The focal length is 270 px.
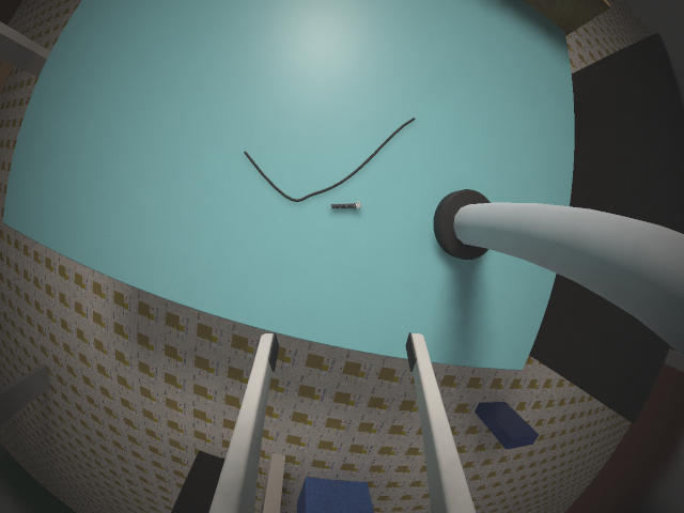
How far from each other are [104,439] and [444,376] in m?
2.220

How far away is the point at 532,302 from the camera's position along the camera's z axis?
1.180ft

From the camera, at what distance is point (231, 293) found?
1.045ft

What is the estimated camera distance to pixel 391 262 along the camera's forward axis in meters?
0.331

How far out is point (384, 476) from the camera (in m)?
1.200

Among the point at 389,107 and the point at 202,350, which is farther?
the point at 202,350

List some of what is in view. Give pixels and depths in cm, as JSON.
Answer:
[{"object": "bolt", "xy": [347, 205], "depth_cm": 31.2}]

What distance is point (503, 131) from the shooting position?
324 millimetres

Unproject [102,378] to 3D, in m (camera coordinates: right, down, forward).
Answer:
(-1.351, 0.689, 0.998)

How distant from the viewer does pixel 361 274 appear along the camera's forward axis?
32.9cm

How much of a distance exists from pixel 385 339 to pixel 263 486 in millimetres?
1572

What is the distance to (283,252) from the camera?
319 millimetres

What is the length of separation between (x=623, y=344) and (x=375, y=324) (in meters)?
0.452

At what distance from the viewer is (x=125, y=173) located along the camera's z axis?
0.938 feet

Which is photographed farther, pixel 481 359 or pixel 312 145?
pixel 481 359

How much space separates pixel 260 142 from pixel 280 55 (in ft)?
0.433

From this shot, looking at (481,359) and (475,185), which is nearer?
(475,185)

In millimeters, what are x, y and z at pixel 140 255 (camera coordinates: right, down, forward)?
(-275, -1, 302)
